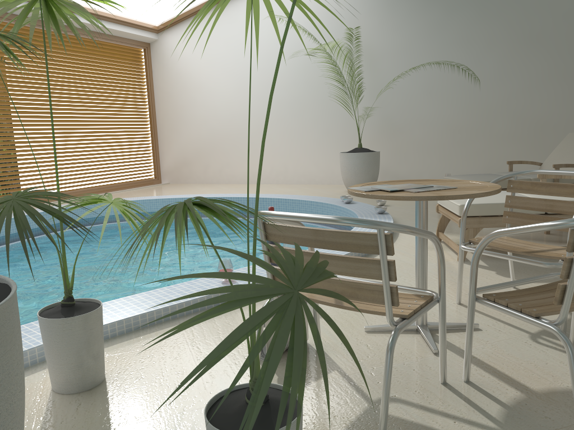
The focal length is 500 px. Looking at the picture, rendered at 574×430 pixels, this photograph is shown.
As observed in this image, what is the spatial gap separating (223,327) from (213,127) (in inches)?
320

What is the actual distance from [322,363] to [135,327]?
6.54 ft

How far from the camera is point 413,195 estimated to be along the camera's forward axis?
6.81ft

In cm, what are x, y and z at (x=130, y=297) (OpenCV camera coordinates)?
(-92, 49, 293)

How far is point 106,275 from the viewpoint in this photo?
4.68 metres

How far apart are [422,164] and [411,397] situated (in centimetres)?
719

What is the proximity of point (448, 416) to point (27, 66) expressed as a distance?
28.9 feet

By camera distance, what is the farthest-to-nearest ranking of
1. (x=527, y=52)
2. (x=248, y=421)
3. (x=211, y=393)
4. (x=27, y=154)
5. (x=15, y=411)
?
(x=27, y=154), (x=527, y=52), (x=211, y=393), (x=15, y=411), (x=248, y=421)

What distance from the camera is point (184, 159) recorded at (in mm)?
10715

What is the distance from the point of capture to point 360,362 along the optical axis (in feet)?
7.09

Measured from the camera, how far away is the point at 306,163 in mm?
9527

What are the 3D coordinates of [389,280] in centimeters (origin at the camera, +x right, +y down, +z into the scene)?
(33, 21, 159)

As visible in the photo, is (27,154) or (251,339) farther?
(27,154)

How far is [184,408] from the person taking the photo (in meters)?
1.85

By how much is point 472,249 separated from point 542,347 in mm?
598

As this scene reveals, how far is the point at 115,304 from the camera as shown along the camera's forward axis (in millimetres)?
2819

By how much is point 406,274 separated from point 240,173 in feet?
23.2

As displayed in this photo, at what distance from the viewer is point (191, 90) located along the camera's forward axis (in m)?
10.4

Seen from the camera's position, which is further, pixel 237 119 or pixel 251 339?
pixel 237 119

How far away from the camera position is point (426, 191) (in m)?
2.18

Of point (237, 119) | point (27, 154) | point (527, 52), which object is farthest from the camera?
point (237, 119)

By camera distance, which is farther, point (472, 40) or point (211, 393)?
point (472, 40)

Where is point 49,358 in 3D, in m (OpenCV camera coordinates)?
(-0.94, 0.57, 1.98)
